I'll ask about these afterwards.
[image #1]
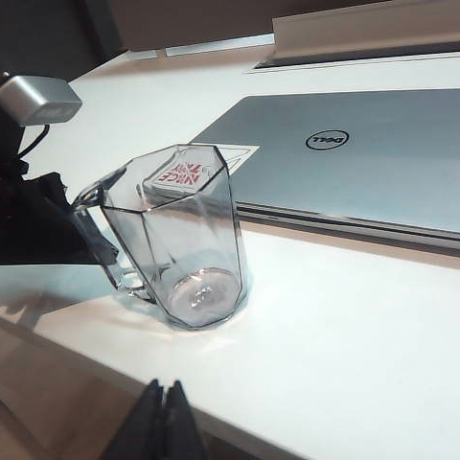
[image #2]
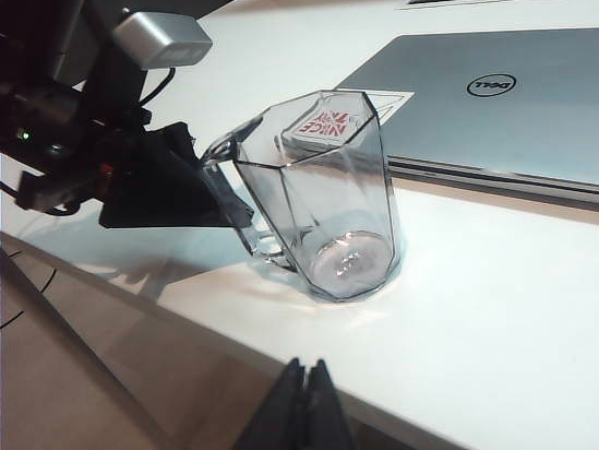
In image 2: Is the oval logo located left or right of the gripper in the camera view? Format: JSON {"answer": "right"}
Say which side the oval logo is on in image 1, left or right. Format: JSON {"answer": "right"}
